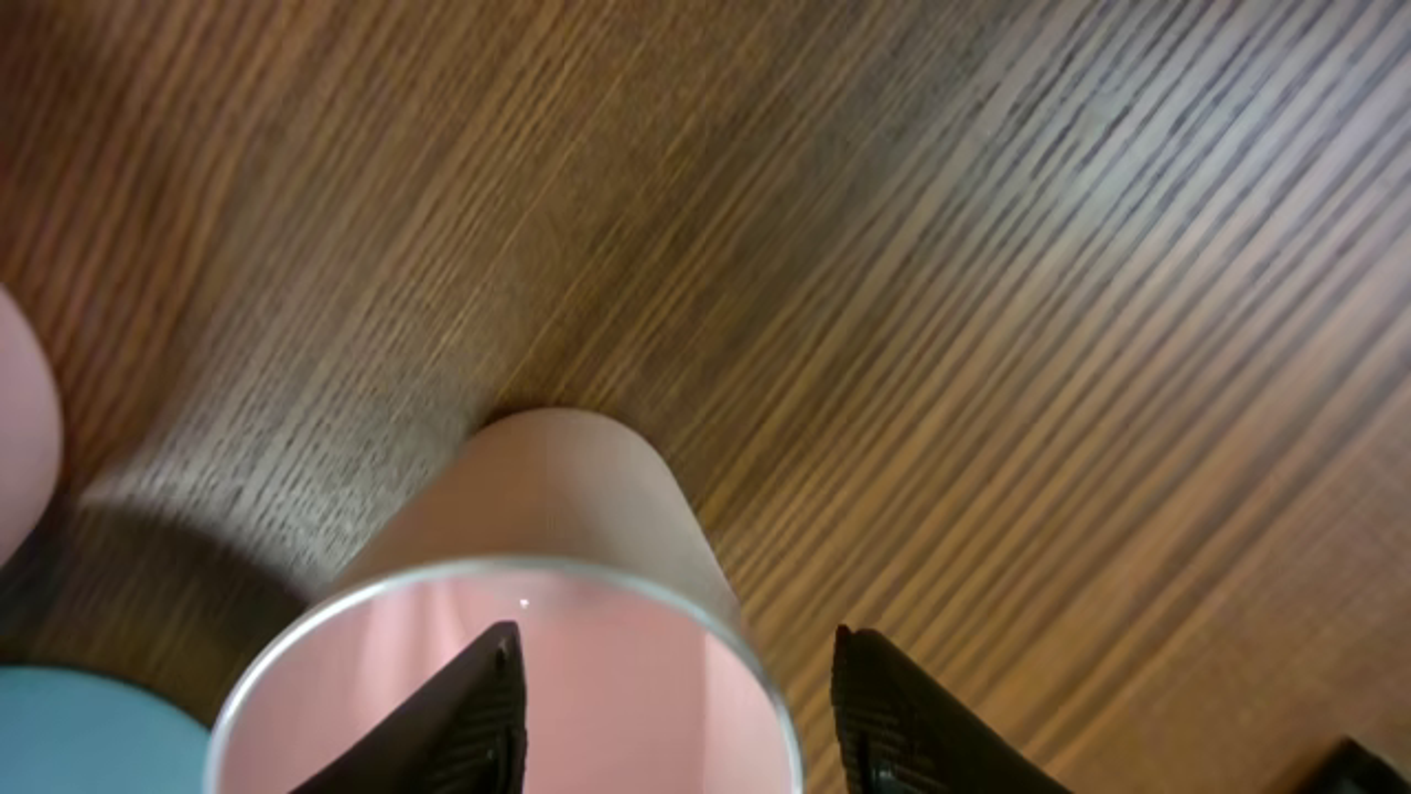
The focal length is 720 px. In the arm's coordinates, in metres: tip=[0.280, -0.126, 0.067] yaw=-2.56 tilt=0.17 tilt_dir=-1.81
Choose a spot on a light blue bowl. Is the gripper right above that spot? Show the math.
Light blue bowl: at (95, 737)
Spot straight below the gripper: (664, 475)
Error right in the picture ≈ -0.130 m
Error up in the picture ≈ -0.063 m
Picture right, in the arm's axes = (cos(yaw), sin(yaw)) = (cos(-2.56), sin(-2.56)) = (-0.836, -0.549)
Picture up, in the arm's axes = (-sin(yaw), cos(yaw)) = (0.549, -0.836)
Move = error right × picture right + error up × picture up = -0.130 × (-0.836, -0.549) + (-0.063) × (0.549, -0.836) = (0.074, 0.124) m
Goal = tip + move = (0.280, -0.126) + (0.074, 0.124) = (0.354, -0.002) m
Length of the move = √(0.074² + 0.124²) = 0.144 m
Lined up (within 0.02 m)? 0.144 ≥ 0.02, so no
